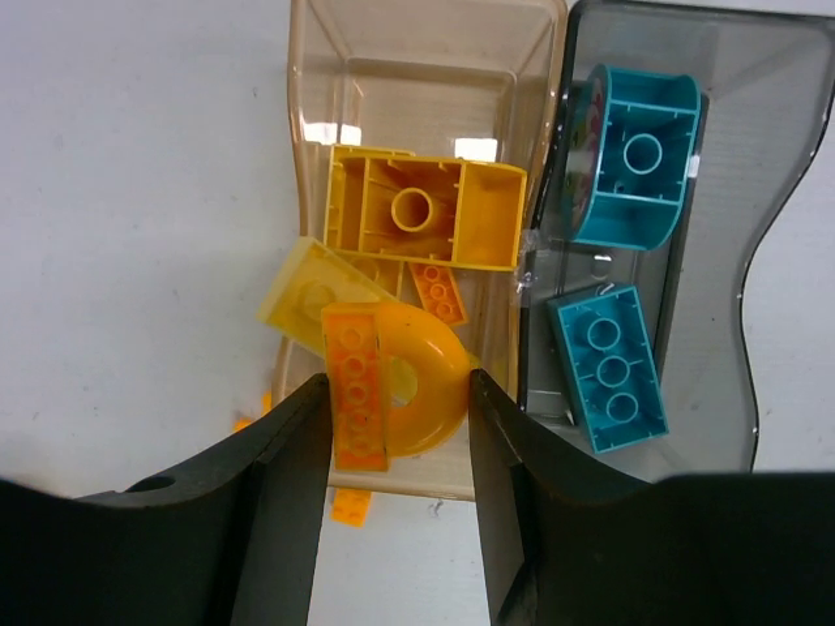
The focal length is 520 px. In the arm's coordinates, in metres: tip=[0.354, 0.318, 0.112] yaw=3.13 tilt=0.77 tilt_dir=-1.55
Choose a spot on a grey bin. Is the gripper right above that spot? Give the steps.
Grey bin: at (770, 196)
Where the gripper would land: (402, 383)
Gap right in the image: about 0.151 m
Gap up in the image: about 0.061 m
Image right, in the arm's axes = (cos(yaw), sin(yaw)) = (cos(3.13), sin(3.13)) = (-1.000, 0.012)
Image up, in the arm's axes = (-sin(yaw), cos(yaw)) = (-0.012, -1.000)
Move = gap right * image right + gap up * image up = 0.151 * (-1.000, 0.012) + 0.061 * (-0.012, -1.000) = (-0.152, -0.059) m
New position = tip + move = (0.354, 0.318) + (-0.152, -0.059) = (0.202, 0.259) m
Distance to move = sqrt((-0.152)^2 + (-0.059)^2) = 0.163 m
Lined up (within 0.02 m)? 0.163 >= 0.02, so no
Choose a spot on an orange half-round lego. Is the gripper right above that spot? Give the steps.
Orange half-round lego: at (359, 391)
Where the gripper would land: (402, 383)
Gap right in the image: about -0.010 m
Gap up in the image: about 0.001 m
Image right, in the arm's axes = (cos(yaw), sin(yaw)) = (cos(3.13), sin(3.13)) = (-1.000, 0.012)
Image up, in the arm's axes = (-sin(yaw), cos(yaw)) = (-0.012, -1.000)
Move = gap right * image right + gap up * image up = -0.010 * (-1.000, 0.012) + 0.001 * (-0.012, -1.000) = (0.010, -0.001) m
New position = tip + move = (0.354, 0.318) + (0.010, -0.001) = (0.364, 0.317) m
Distance to move = sqrt(0.010^2 + (-0.001)^2) = 0.010 m
Lined up (within 0.02 m)? 0.010 < 0.02, so yes
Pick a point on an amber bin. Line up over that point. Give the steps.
Amber bin: at (303, 78)
Where the gripper would land: (402, 383)
Gap right in the image: about -0.044 m
Gap up in the image: about 0.111 m
Image right, in the arm's axes = (cos(yaw), sin(yaw)) = (cos(3.13), sin(3.13)) = (-1.000, 0.012)
Image up, in the arm's axes = (-sin(yaw), cos(yaw)) = (-0.012, -1.000)
Move = gap right * image right + gap up * image up = -0.044 * (-1.000, 0.012) + 0.111 * (-0.012, -1.000) = (0.043, -0.112) m
New position = tip + move = (0.354, 0.318) + (0.043, -0.112) = (0.397, 0.206) m
Distance to move = sqrt(0.043^2 + (-0.112)^2) = 0.120 m
Lined up already (within 0.02 m)? 0.120 >= 0.02, so no
